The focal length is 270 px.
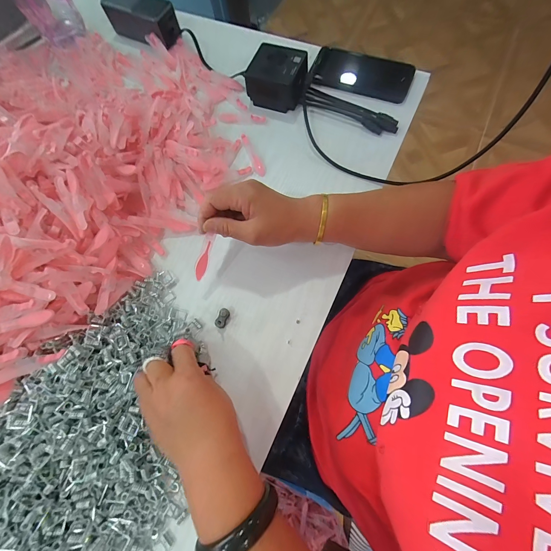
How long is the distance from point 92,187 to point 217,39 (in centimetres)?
37.8

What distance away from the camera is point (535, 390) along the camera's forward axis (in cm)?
17.7

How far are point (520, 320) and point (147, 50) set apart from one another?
673 mm

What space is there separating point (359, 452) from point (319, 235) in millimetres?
240

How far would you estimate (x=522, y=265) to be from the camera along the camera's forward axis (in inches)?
7.96

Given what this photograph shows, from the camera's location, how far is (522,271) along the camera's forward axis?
20.1 cm

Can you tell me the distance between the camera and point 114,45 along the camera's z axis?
0.509 m

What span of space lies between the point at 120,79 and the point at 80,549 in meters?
0.645

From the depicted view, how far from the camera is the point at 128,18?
474 mm

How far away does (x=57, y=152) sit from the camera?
34.4 cm

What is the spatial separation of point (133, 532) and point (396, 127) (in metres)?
0.589

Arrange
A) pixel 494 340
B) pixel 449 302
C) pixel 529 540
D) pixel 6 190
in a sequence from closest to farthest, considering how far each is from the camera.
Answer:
1. pixel 529 540
2. pixel 494 340
3. pixel 449 302
4. pixel 6 190

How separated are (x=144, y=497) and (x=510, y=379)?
34.0 centimetres

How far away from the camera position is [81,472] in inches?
10.28

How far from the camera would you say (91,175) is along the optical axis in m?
0.339

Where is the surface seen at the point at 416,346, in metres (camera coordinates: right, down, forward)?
(0.130, 0.065, 0.248)

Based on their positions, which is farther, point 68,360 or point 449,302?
point 68,360

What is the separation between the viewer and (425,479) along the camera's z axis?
0.618ft

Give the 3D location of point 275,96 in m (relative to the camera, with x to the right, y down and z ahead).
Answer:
(0.000, -0.275, 0.414)

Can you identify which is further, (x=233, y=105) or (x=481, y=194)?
(x=233, y=105)

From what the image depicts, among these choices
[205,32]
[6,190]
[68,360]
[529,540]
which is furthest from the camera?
[205,32]

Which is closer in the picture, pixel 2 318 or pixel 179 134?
pixel 2 318

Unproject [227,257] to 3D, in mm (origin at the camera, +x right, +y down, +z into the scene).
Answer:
(-62, -24, 352)
